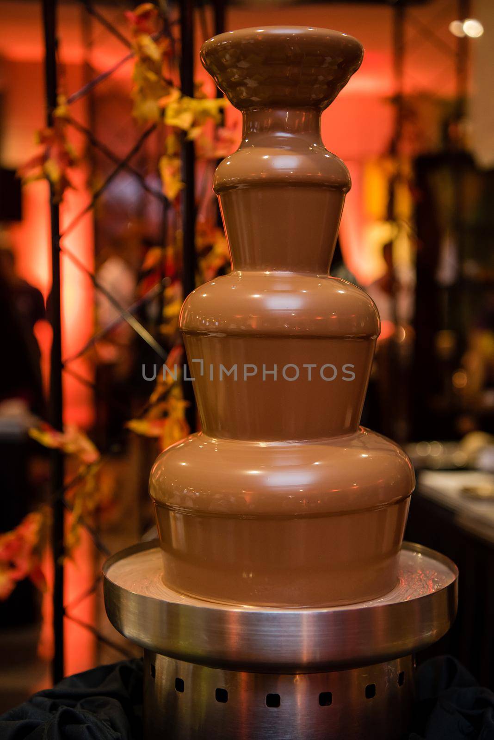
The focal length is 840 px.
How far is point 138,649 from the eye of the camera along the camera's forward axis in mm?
2824

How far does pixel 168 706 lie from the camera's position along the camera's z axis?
893mm

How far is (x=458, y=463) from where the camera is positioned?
2.87 meters

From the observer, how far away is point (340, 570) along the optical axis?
32.8 inches

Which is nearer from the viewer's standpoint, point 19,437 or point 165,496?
point 165,496

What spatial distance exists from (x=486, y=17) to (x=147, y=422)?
123 inches

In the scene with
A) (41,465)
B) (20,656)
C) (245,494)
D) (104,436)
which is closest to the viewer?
(245,494)

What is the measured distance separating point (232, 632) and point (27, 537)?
36.3 inches

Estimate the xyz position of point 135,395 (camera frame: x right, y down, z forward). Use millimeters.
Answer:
(-693, 156, 5184)

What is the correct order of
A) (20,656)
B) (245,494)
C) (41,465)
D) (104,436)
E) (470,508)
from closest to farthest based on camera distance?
(245,494), (470,508), (20,656), (104,436), (41,465)

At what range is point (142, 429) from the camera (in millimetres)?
1474

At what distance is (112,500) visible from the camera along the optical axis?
10.3ft

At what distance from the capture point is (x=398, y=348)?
4238 millimetres

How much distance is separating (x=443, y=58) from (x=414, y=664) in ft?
17.8

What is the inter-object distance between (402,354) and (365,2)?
2054 millimetres

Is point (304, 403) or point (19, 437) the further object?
point (19, 437)

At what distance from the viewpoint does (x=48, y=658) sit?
299cm

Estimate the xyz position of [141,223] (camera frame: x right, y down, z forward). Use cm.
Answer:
(-56, -78, 443)

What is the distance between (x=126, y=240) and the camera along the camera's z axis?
3.97 meters

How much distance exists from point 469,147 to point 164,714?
429 centimetres

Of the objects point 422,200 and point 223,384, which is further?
point 422,200

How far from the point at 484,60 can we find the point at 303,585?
310cm

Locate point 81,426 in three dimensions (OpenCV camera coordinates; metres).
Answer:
(-1.22, 0.41, 6.13)
